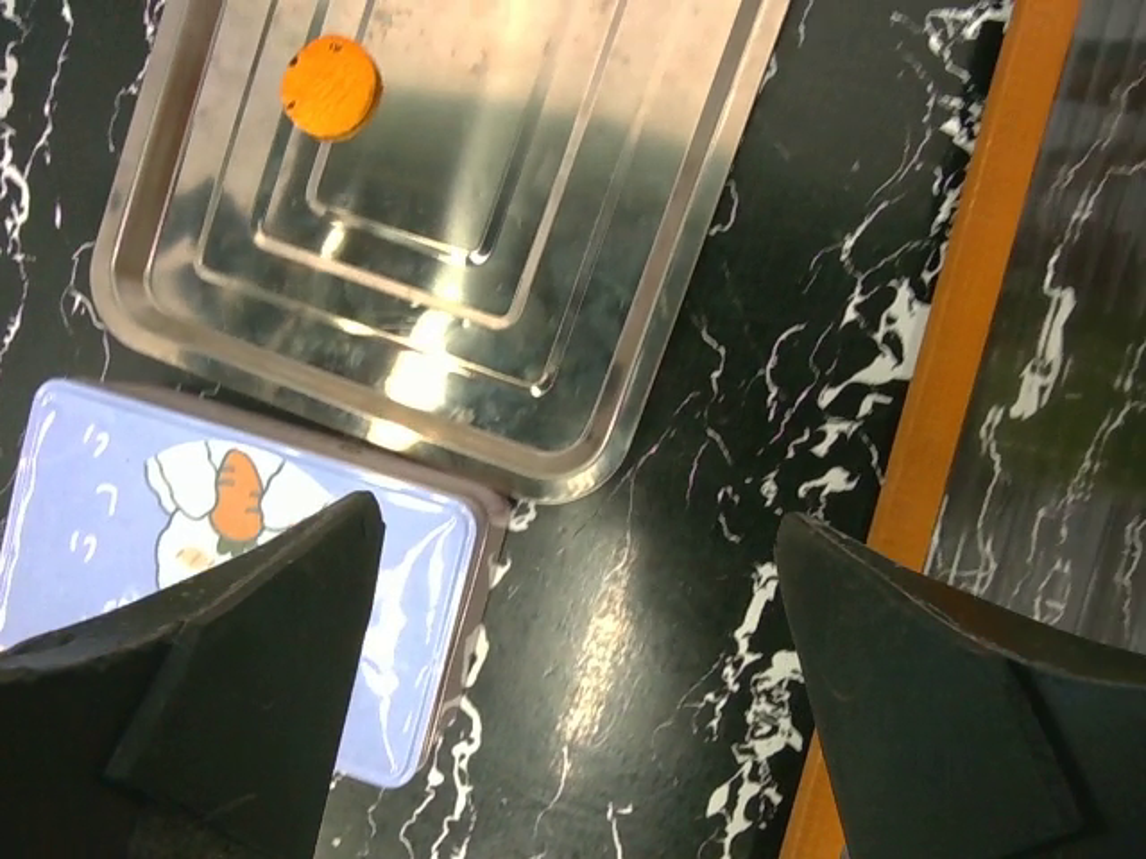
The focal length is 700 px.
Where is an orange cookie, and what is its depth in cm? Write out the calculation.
Pixel: (332, 85)
Opposite edges: (296, 124), (365, 54)
Apparent span = sqrt((365 - 296)**2 + (124 - 54)**2) = 98 px
Real span ~ 4.2 cm
Depth = focal length * real span / apparent span = 700 * 4.2 / 98 = 30.0 cm
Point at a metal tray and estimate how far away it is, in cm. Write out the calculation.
Pixel: (452, 285)
Opposite edges: (149, 66), (693, 263)
Apparent span = sqrt((693 - 149)**2 + (263 - 66)**2) = 579 px
Real span ~ 25.7 cm
Depth = focal length * real span / apparent span = 700 * 25.7 / 579 = 31.1 cm
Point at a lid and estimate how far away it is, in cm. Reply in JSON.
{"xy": [126, 505], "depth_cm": 27.5}
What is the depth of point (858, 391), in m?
0.283
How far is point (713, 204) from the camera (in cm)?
28.1
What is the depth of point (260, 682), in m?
0.096
